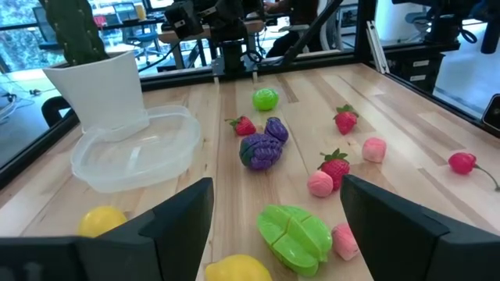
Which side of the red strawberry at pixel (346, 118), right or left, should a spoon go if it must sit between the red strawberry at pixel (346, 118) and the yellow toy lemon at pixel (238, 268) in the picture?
Left.
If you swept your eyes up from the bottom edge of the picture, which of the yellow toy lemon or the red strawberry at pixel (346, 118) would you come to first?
The yellow toy lemon.
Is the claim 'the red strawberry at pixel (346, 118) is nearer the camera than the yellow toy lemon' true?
No.
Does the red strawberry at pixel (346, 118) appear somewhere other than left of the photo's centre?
Yes.
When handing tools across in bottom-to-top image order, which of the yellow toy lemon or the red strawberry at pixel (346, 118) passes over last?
The red strawberry.
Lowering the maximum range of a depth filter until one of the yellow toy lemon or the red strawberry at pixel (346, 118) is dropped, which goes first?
The red strawberry.
